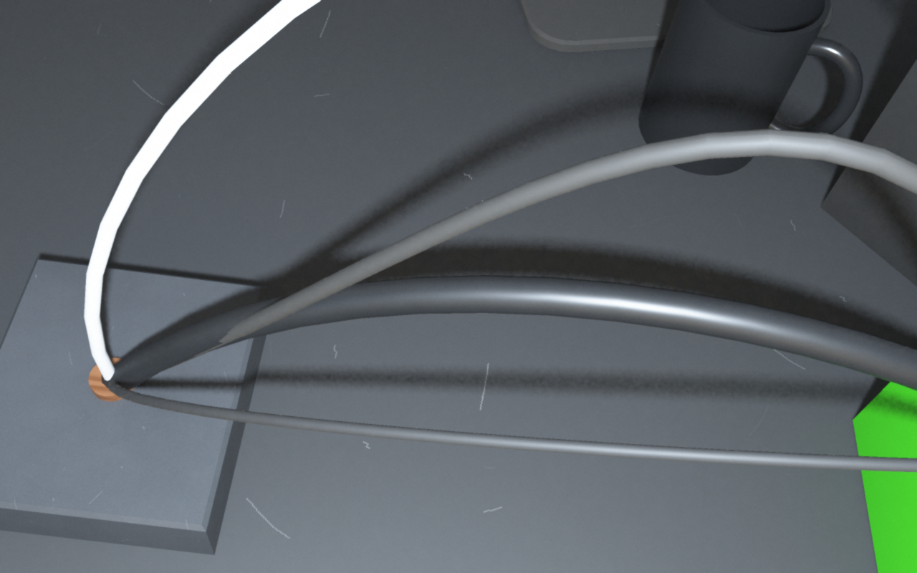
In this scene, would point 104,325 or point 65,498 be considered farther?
point 104,325

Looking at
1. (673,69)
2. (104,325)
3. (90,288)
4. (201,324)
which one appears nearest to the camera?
(90,288)

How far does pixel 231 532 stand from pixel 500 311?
180mm

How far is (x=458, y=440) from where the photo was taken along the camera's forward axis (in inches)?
11.06

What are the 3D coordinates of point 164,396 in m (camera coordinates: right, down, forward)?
(-0.130, 0.049, 0.418)

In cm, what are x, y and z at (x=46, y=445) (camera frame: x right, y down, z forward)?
(-17.5, 6.7, 40.1)

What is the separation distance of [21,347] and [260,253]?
0.427 feet

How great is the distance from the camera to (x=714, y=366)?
0.494m

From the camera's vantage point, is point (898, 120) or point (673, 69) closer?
point (898, 120)

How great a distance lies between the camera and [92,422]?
408 millimetres

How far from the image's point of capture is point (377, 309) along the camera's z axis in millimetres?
339

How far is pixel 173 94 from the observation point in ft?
1.854

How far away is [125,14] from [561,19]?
0.917 feet

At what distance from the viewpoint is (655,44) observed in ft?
2.052

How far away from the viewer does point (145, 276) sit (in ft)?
1.484

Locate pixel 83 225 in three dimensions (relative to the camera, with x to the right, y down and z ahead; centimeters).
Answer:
(-20.1, -3.3, 50.6)

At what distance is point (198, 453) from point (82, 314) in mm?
92

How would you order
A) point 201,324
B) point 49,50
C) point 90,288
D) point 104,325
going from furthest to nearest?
point 49,50 → point 104,325 → point 201,324 → point 90,288

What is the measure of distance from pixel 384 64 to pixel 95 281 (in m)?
0.302

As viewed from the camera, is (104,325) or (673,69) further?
(673,69)

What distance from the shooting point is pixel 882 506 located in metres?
0.441

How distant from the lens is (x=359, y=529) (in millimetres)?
428

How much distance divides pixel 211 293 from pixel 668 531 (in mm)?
243
